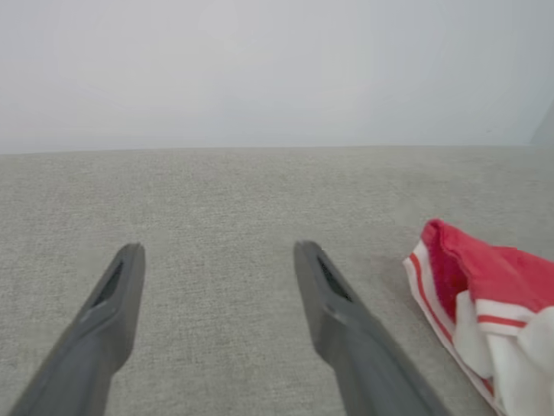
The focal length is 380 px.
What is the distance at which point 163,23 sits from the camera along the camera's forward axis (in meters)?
0.436

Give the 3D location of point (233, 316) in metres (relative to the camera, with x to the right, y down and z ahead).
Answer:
(-0.025, 0.060, 0.211)

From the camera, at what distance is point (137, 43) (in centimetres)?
43.9

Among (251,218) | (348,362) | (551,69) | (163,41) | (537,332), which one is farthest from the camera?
(551,69)

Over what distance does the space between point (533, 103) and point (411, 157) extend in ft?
1.473

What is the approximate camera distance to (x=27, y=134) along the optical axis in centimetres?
45.5

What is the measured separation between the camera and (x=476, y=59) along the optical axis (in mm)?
616

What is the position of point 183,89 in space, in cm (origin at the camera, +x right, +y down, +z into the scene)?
(-12.6, -16.1, 49.2)

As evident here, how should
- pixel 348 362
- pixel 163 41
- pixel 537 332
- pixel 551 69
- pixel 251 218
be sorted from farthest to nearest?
pixel 551 69 → pixel 163 41 → pixel 251 218 → pixel 537 332 → pixel 348 362

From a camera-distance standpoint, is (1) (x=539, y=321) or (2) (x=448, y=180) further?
(2) (x=448, y=180)

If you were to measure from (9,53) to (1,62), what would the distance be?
0.016 meters

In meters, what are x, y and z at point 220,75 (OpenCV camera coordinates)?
(-0.076, -0.180, 0.497)

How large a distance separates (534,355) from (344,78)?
463 mm

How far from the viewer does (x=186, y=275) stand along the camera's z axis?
9.05 inches

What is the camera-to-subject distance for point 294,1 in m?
0.474

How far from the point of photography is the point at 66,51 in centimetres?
41.7

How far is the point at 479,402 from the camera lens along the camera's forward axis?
19.5cm

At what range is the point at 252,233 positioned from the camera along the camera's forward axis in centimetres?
27.1

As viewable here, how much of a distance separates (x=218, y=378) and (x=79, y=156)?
10.54 inches

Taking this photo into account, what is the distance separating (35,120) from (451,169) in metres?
0.492

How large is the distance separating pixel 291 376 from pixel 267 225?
114 mm

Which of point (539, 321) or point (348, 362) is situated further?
point (539, 321)

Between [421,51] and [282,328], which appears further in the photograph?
[421,51]
